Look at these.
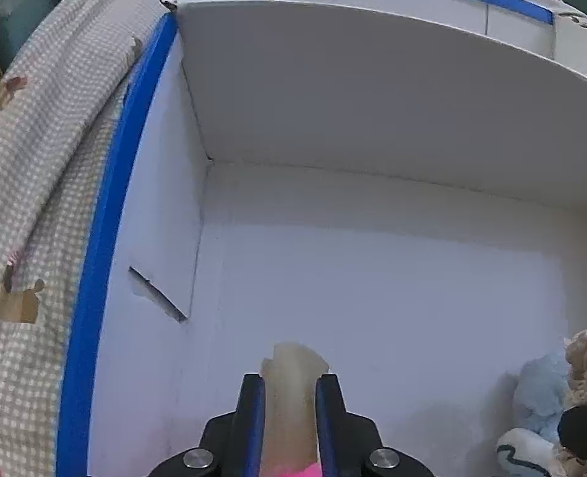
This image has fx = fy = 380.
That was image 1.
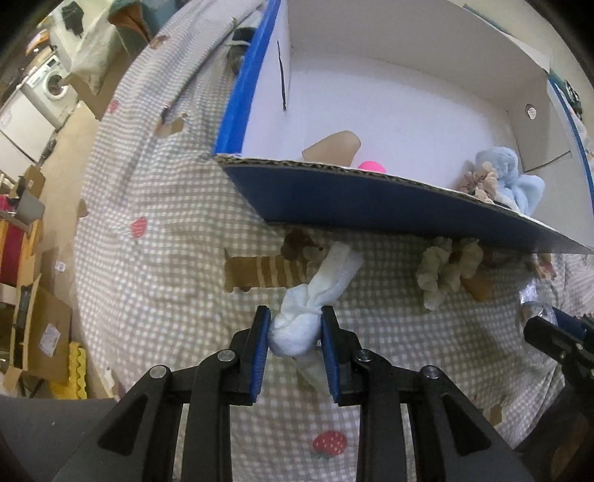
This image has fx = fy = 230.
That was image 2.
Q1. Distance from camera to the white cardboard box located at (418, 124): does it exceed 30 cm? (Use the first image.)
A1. no

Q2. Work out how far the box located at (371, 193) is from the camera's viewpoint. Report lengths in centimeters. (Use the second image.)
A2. 7.9

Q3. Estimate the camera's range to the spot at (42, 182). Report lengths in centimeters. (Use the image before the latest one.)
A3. 26.2

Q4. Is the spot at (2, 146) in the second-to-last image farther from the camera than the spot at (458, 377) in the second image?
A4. yes

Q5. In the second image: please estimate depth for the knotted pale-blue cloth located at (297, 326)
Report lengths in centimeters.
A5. 9.9

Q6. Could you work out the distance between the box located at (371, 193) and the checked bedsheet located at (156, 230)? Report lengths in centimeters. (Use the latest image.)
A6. 17.5

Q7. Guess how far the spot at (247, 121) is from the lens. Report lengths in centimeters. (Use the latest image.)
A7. 7.5

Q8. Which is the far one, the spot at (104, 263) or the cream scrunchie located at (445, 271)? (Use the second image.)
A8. spot at (104, 263)

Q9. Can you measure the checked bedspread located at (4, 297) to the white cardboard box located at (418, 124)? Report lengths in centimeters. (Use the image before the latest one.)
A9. 29.7

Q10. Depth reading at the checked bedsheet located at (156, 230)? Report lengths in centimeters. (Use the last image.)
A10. 17.2

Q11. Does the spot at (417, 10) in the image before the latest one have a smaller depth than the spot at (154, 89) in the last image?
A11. no

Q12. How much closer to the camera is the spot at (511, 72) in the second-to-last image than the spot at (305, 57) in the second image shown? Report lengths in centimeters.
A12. 3.9

